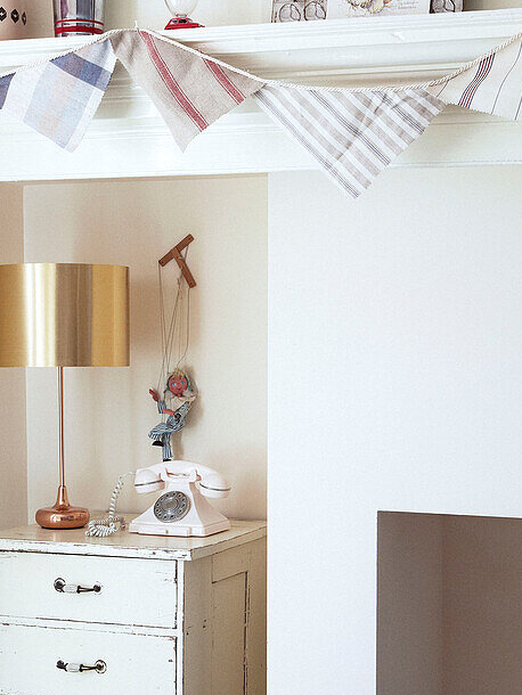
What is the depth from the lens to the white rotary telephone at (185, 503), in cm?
275.0
